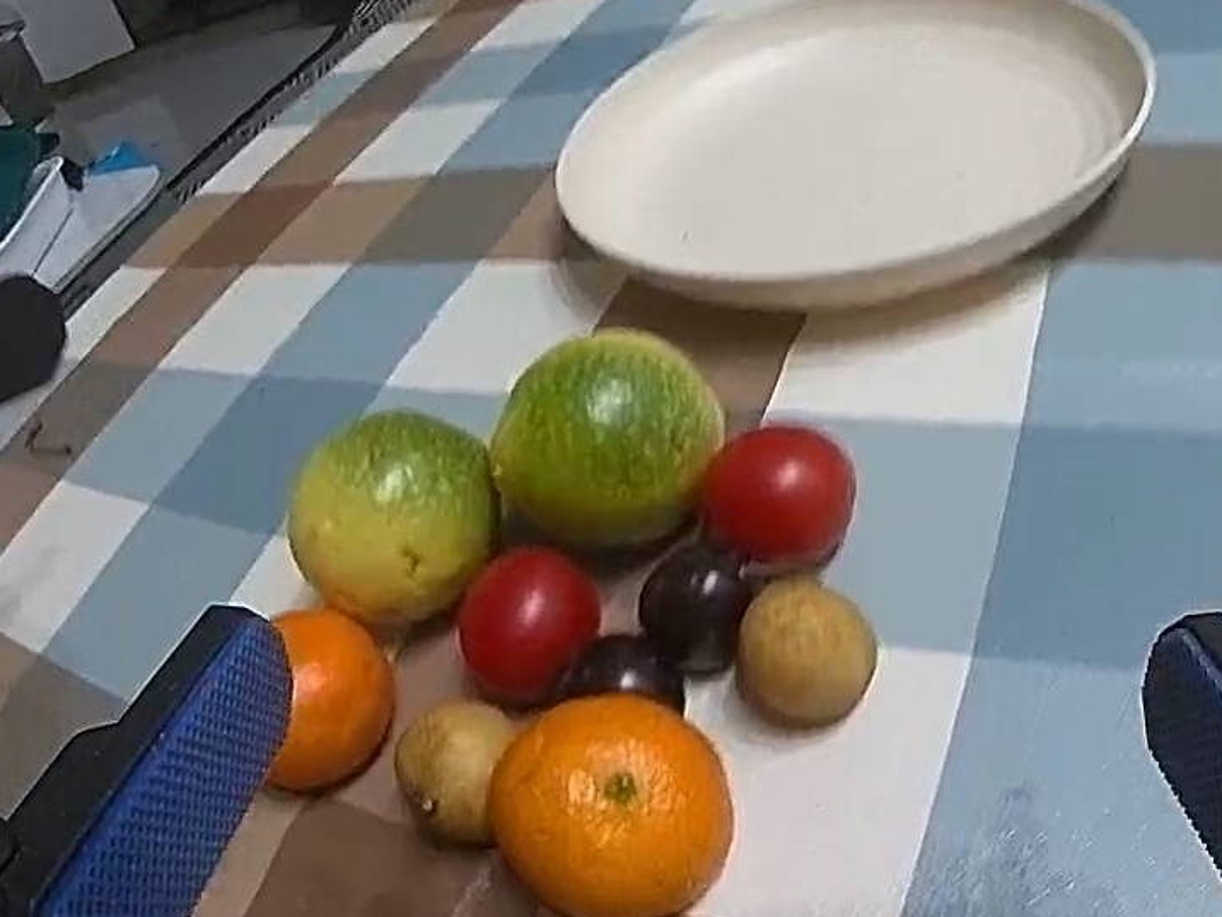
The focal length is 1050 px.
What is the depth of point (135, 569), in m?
0.286
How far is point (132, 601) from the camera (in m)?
0.274
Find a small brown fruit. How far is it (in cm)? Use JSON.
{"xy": [803, 632], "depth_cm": 18.4}
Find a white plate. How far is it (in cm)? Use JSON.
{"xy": [879, 140], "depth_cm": 35.2}
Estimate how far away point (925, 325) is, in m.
0.278
